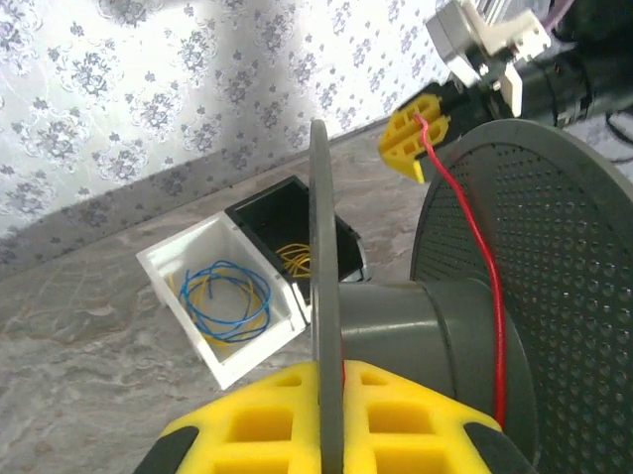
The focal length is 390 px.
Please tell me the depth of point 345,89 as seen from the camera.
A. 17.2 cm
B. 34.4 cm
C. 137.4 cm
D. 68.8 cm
D.
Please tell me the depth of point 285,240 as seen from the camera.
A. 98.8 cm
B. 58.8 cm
B.
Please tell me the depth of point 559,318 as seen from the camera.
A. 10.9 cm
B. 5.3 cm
A.
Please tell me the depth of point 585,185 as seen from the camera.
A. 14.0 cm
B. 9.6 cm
B.
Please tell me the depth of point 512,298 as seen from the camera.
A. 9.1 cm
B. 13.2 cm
B.
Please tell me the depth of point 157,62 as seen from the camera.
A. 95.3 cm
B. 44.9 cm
B.
